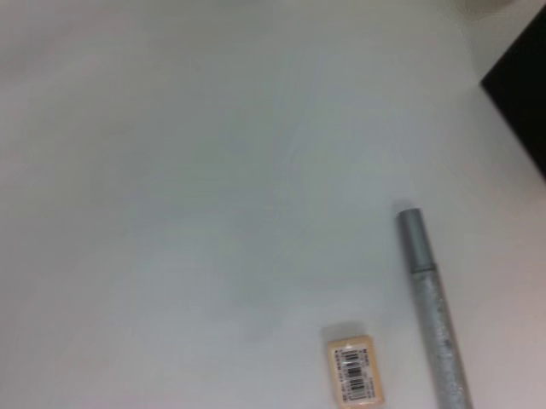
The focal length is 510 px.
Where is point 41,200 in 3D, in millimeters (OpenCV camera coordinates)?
(-129, -3, 283)

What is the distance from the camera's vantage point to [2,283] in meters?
0.272

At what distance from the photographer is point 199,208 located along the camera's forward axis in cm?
28.3

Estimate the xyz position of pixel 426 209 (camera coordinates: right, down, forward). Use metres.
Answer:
(0.081, 0.002, 0.285)

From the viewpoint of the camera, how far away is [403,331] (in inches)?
10.55

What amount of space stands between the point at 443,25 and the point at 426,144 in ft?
0.262

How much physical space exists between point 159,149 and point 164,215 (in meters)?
0.038

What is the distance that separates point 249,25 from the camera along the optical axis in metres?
0.313

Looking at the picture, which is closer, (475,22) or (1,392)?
(1,392)

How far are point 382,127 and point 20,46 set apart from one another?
0.715 feet

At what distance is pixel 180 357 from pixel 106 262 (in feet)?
0.209

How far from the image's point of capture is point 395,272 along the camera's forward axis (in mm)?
276

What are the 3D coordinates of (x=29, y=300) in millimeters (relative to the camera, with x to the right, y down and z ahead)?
(-129, 49, 270)

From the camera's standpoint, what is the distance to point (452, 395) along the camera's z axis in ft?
0.821

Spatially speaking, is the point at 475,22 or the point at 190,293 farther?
the point at 475,22

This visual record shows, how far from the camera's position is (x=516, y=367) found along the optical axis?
26.4 cm

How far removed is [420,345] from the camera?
266mm

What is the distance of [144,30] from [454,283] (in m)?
0.229

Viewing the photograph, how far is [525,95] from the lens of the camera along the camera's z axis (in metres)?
0.271

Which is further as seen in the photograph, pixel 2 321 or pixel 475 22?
pixel 475 22

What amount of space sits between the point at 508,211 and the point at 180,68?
20.2 cm
